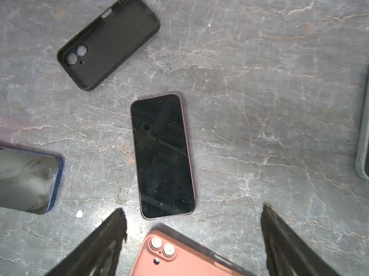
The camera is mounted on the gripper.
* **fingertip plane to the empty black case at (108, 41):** 22 centimeters
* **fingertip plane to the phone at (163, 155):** 11 centimeters
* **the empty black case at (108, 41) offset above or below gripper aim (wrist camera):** 8 centimeters up
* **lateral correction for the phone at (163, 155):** left
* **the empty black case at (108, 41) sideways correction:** 12 centimeters to the left
